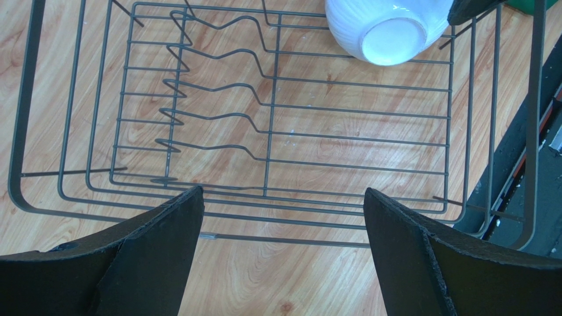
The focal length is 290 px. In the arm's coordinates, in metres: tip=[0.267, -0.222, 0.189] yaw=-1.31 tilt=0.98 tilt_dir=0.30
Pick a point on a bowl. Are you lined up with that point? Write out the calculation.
Bowl: pixel (385, 30)
Spot straight below the gripper: (294, 192)
Offset right in the picture ~ 0.078 m
Offset up in the picture ~ 0.136 m
Picture right, in the arm's axes = (cos(yaw), sin(yaw)) = (cos(-1.31), sin(-1.31)) = (0.258, -0.966)
Picture up, in the arm's axes = (-sin(yaw), cos(yaw)) = (0.966, 0.258)
Move = offset right * picture right + offset up * picture up = 0.078 * (0.258, -0.966) + 0.136 * (0.966, 0.258) = (0.151, -0.040) m
Goal = tip + move = (0.267, -0.222) + (0.151, -0.040) = (0.418, -0.262) m
Distance to move = sqrt(0.151**2 + (-0.040)**2) = 0.156 m
Lined up (within 0.02 m)? 0.156 >= 0.02, so no
